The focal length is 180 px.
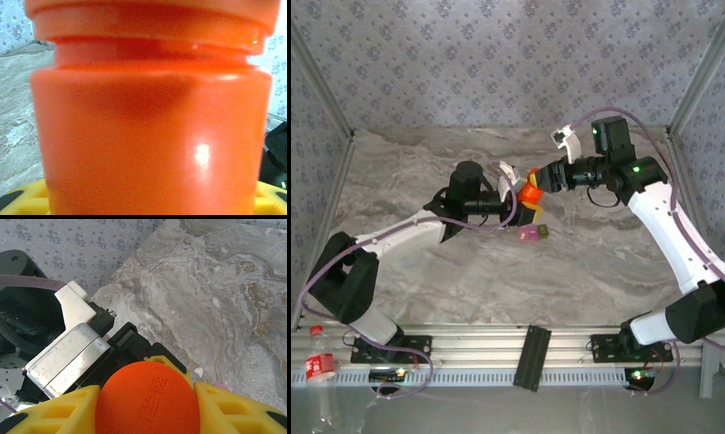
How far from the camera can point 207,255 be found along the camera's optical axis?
52.4 cm

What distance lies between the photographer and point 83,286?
29.34 inches

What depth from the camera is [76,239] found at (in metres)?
0.638

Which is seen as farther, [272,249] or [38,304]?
[272,249]

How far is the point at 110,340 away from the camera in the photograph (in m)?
0.169

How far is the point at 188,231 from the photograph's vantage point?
0.617 metres

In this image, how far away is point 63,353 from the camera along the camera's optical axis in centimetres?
9.4

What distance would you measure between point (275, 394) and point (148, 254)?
0.583 m

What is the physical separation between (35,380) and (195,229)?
2.212 feet

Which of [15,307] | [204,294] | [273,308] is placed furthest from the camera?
[204,294]

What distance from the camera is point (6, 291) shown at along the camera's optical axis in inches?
5.21

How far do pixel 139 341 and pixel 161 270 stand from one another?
0.479 metres

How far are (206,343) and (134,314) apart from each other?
24.7 cm

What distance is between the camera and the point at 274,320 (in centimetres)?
35.7

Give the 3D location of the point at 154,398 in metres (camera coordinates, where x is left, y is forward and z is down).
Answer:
(-0.005, 0.080, 0.033)

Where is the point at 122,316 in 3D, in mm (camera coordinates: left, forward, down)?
(71, 581, -34)

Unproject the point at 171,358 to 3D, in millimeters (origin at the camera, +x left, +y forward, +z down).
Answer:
(-24, 158, 29)

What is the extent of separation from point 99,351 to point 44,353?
0.029m

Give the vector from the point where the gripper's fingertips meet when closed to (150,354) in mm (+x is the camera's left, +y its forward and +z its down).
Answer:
(-5, 64, -10)

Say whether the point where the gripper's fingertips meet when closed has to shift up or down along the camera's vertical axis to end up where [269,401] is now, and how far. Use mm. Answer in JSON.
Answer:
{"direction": "down", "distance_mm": 96}

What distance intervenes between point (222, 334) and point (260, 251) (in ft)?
0.814

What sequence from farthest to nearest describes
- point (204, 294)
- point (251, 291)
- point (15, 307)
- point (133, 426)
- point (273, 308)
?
1. point (204, 294)
2. point (251, 291)
3. point (273, 308)
4. point (15, 307)
5. point (133, 426)

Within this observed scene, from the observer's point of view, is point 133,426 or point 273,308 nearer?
point 133,426

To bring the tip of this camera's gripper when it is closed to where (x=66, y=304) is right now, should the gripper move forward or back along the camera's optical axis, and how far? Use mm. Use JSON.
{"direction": "forward", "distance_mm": 19}

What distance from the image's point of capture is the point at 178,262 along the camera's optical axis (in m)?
0.572

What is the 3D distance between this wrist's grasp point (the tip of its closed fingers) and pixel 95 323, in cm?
5.3

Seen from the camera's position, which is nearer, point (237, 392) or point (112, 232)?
point (237, 392)
